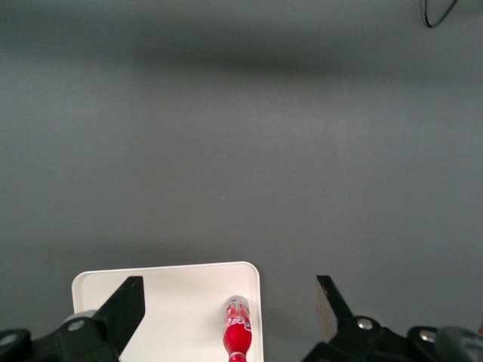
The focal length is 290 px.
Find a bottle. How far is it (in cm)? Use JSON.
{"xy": [237, 333], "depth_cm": 47.2}
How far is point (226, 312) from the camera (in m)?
0.562
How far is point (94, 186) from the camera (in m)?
0.573
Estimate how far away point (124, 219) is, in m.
0.580
